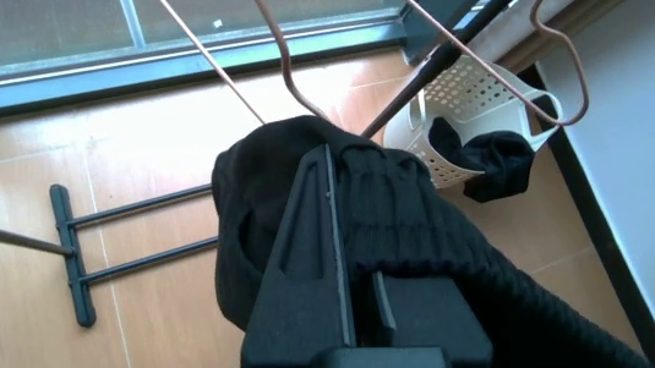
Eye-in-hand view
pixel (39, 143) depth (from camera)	112 centimeters
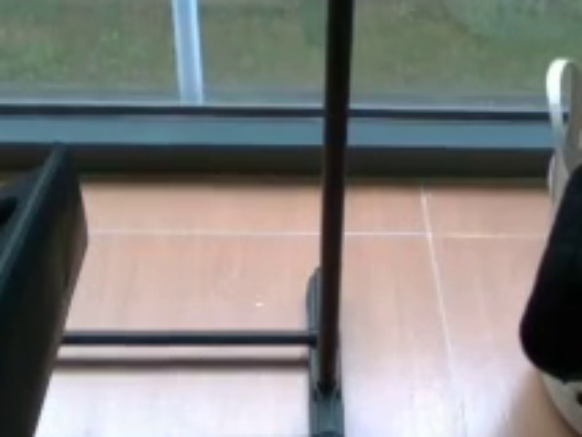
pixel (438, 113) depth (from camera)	140 centimeters
